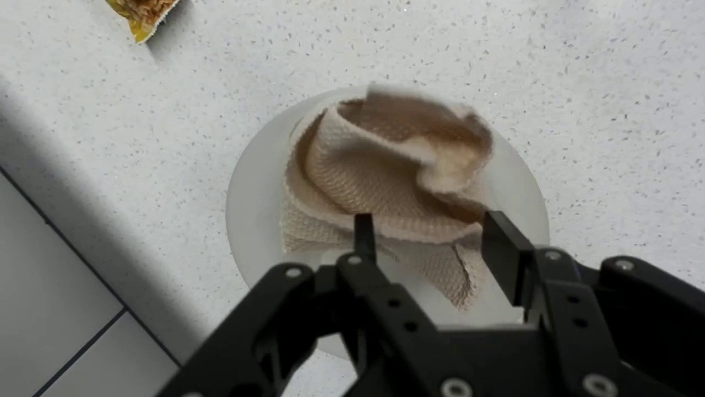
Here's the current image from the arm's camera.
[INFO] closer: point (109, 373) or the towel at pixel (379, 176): The towel at pixel (379, 176)
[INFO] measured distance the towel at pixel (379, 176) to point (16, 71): 385 millimetres
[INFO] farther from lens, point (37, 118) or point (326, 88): Point (37, 118)
